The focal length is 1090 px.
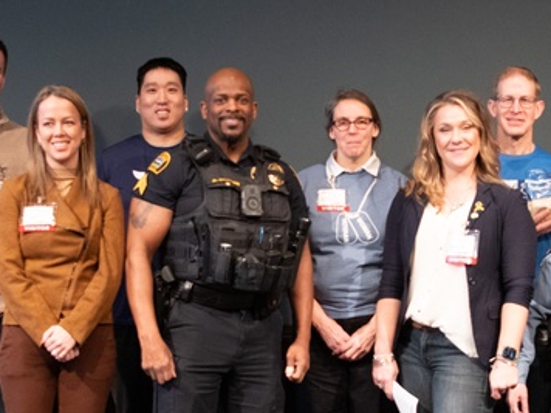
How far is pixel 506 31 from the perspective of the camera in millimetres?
4498

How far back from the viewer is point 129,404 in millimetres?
3818

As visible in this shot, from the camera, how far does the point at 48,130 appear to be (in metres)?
3.38

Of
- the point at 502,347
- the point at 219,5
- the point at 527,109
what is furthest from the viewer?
the point at 219,5

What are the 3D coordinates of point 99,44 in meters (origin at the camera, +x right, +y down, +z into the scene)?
(-0.72, -0.67, 4.53)

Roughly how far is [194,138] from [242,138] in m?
0.15

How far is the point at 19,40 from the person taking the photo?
4543mm

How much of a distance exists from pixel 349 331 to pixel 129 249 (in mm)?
766

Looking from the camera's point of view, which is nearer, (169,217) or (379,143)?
(169,217)

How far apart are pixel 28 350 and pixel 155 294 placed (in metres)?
0.48

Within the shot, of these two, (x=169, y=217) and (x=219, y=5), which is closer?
(x=169, y=217)

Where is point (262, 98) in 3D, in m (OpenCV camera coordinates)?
(-0.05, -0.45, 4.52)

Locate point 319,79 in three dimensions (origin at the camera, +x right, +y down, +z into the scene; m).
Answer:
(0.18, -0.52, 4.51)

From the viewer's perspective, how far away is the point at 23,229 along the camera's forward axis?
336 centimetres

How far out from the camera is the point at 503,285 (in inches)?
130

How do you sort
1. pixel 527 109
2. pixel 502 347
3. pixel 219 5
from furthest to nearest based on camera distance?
pixel 219 5, pixel 527 109, pixel 502 347

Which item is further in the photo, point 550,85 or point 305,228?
point 550,85

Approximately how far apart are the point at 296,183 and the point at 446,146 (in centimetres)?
49

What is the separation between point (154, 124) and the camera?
394cm

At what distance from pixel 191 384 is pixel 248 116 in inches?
33.5

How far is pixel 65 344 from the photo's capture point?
3274 millimetres

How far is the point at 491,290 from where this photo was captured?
10.8 feet

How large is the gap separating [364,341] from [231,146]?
76cm
